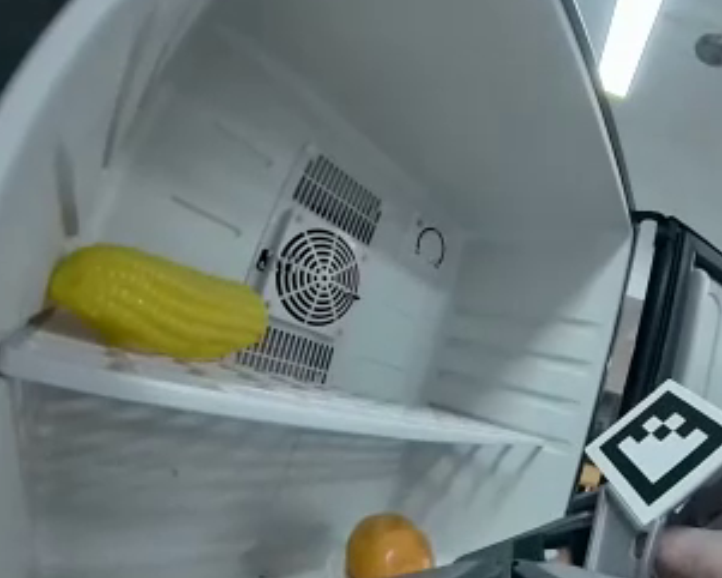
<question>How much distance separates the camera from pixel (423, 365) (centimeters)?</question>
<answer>41.3</answer>
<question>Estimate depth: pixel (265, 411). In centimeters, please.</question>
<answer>13.4</answer>
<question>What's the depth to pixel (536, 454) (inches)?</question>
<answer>11.2</answer>
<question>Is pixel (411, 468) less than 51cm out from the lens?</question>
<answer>yes</answer>
